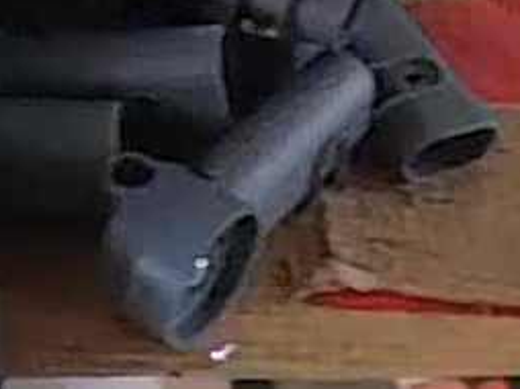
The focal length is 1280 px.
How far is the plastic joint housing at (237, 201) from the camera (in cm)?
56.5
